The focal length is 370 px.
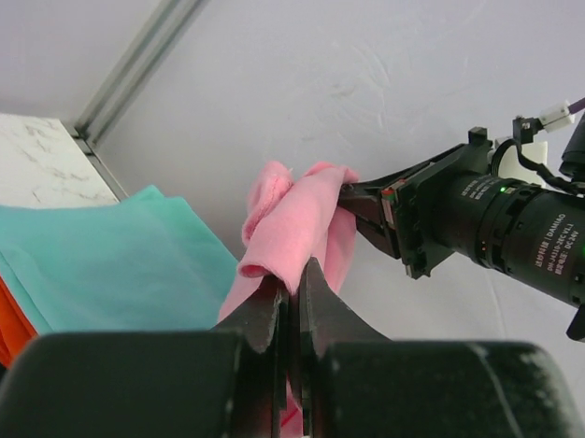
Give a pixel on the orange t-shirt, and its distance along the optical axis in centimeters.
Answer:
[7, 318], 22.4 centimeters

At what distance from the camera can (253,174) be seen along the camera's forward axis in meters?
0.458

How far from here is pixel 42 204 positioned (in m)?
0.362

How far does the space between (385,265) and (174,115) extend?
1.082ft

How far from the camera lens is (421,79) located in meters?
0.373

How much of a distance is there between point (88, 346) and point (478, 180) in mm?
245

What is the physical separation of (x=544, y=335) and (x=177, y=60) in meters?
0.527

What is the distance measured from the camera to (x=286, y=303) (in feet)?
0.320

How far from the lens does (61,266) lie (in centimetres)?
24.7

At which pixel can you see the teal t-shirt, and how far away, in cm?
(108, 267), 27.4 cm

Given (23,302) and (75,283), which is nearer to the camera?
(23,302)

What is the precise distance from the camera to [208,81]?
458mm

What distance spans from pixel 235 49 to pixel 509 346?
46.8cm

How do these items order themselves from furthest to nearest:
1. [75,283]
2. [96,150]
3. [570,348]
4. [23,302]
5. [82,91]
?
[96,150], [82,91], [570,348], [75,283], [23,302]

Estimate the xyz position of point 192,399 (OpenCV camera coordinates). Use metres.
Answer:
(-0.008, 0.015, 0.031)

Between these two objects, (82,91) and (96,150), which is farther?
(96,150)

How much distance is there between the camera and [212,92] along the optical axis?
45.9 centimetres

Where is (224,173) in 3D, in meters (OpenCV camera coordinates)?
(-0.087, -0.059, 0.473)

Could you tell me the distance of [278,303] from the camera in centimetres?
9.6
